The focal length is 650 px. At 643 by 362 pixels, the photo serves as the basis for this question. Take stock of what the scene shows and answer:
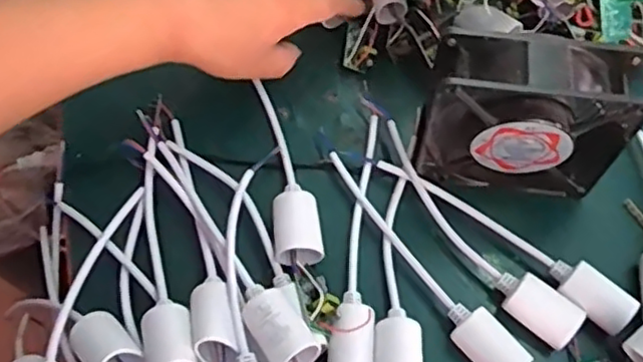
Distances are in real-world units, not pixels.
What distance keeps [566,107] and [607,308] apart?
12.6cm

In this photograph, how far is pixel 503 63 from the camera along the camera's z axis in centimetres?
36.9

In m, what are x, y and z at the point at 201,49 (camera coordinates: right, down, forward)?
(-0.076, -0.084, 0.422)

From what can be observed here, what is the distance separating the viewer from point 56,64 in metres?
0.392

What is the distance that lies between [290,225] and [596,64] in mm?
206

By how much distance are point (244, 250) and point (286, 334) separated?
7.2 centimetres

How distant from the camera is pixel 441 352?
40.1 cm

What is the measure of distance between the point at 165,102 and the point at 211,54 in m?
0.071

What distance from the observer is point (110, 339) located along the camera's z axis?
381 mm

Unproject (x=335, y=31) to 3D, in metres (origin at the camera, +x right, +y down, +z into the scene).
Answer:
(0.011, -0.115, 0.506)

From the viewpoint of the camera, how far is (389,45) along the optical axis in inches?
19.40

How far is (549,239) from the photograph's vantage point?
44.4 cm

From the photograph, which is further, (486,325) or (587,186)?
(587,186)

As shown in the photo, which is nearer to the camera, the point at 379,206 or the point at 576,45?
the point at 576,45

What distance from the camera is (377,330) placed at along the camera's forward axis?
38.5 centimetres

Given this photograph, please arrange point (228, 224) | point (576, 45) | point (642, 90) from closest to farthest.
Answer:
point (576, 45) → point (228, 224) → point (642, 90)

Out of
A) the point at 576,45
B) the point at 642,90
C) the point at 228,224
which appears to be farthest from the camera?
the point at 642,90

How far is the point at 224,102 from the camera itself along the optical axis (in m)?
0.485

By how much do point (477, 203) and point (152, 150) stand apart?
228 millimetres

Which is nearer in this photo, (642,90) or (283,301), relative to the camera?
(283,301)

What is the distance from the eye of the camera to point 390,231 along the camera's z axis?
0.431m

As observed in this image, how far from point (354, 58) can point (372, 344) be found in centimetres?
21.5

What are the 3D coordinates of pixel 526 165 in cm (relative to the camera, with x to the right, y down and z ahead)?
(13.2, -1.0, 41.6)
